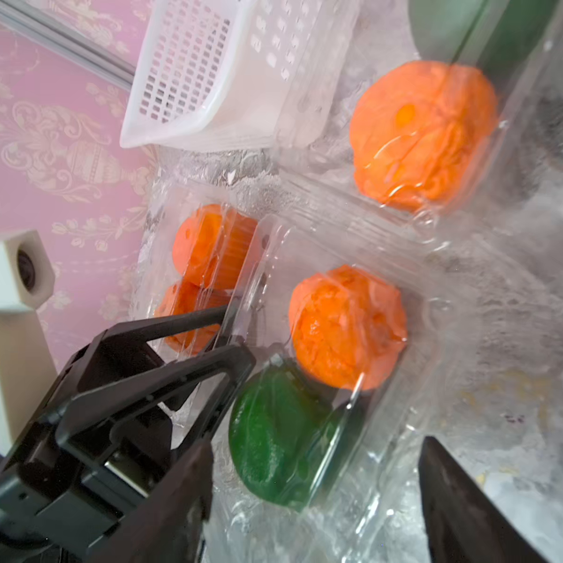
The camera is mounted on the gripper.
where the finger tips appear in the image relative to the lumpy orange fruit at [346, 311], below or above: Below.
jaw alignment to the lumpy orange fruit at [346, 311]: Right 0.6 inches and up 0.2 inches.
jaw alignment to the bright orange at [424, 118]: Right 1.8 inches and up 3.3 inches.
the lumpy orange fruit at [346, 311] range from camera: 6.1 inches.
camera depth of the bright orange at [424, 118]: 5.2 inches.
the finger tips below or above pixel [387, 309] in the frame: Below.
